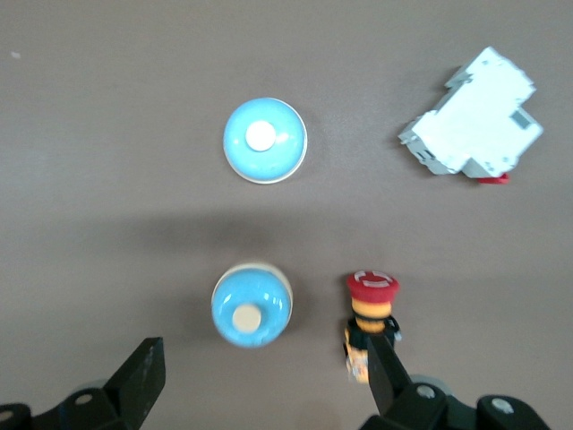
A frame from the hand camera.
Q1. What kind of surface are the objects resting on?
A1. They are on a plain, smooth grey-brown surface.

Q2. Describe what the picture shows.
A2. Two round blue objects with pale centres, a red-topped push button and a white plastic device lie on a plain surface, with black gripper fingers at the bottom edge.

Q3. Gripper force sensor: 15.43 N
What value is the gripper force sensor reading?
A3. The gripper force sensor reads 15.43 N.

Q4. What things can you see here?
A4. Two round blue-and-white objects, a red-capped emergency button, a white device, black gripper fingers

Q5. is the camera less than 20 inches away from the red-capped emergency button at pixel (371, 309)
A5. yes

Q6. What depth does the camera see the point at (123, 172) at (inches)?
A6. 10.8 inches

